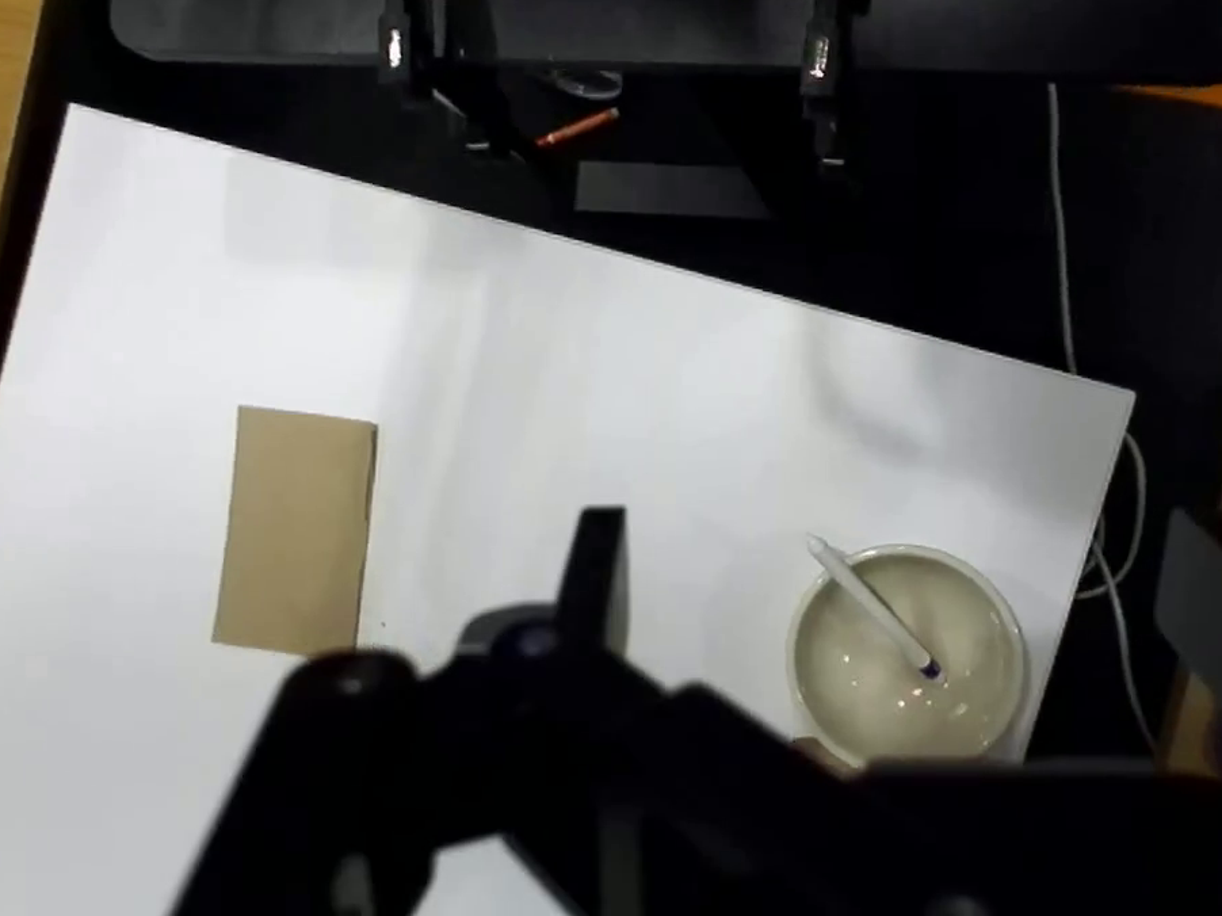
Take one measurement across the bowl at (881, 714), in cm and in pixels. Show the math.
Real size ~ 13.6 cm
Edges: (787, 662), (1023, 644)
Size in the image = sqrt((1023 - 787)**2 + (662 - 644)**2) = 237 px
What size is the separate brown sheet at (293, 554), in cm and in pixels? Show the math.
Real size ~ 16.0 cm
Edges: (282, 650), (309, 415)
Size in the image = sqrt((309 - 282)**2 + (650 - 415)**2) = 237 px
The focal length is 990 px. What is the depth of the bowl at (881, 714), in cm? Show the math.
Depth = focal length * real size / size in the image = 990 * 13.6 / 237 = 56.8 cm
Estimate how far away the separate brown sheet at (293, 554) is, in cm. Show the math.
Depth = focal length * real size / size in the image = 990 * 16.0 / 237 = 66.8 cm
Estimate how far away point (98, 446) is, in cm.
68.9
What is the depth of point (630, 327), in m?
0.635
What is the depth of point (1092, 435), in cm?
59.5
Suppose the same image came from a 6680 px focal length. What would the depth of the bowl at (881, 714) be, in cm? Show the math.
Depth = focal length * real size / size in the image = 6680 * 13.6 / 237 = 383.3 cm
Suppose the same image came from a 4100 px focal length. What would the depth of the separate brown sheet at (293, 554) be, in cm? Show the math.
Depth = focal length * real size / size in the image = 4100 * 16.0 / 237 = 276.8 cm
